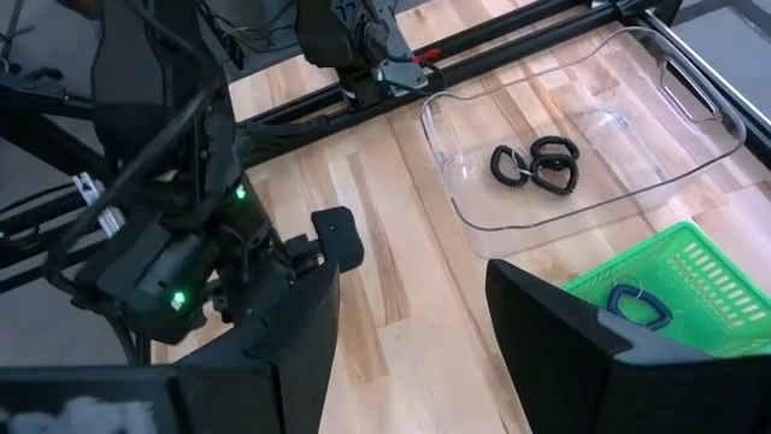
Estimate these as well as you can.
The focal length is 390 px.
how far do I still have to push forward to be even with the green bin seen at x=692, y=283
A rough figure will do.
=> 23 centimeters
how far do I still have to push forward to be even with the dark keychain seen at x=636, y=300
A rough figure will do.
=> 23 centimeters
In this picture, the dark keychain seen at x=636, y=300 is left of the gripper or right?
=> right
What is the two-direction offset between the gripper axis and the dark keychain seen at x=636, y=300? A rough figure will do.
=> 24 centimeters to the right, 16 centimeters down
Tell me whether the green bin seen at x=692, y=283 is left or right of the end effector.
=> right
